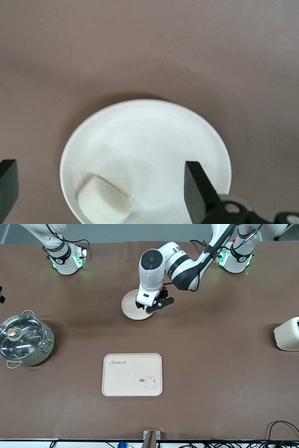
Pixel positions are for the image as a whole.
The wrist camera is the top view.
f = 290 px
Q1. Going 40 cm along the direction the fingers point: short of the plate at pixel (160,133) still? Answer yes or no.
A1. No

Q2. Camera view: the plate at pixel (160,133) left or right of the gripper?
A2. right

